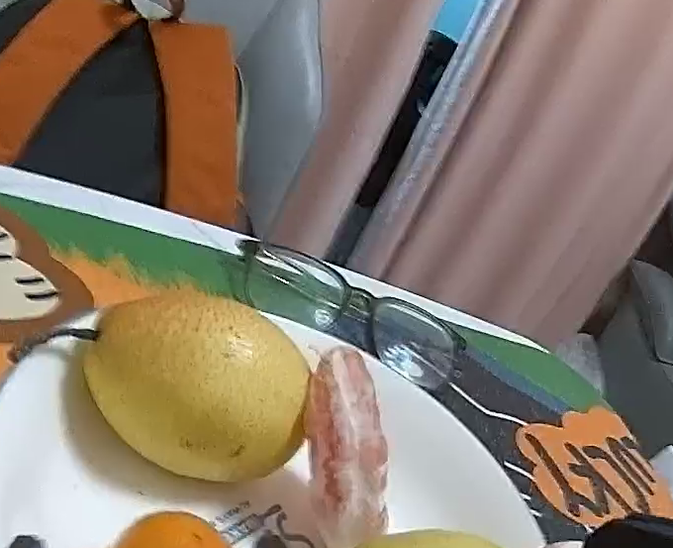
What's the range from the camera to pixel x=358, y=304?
Approximately 416 millimeters.
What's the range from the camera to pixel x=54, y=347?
Approximately 224 millimeters.
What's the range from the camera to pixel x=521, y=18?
Approximately 1522 millimeters.
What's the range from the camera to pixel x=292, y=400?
Approximately 237 millimeters.
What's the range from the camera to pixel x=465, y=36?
Approximately 1613 millimeters.
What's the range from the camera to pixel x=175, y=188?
Approximately 614 millimeters.
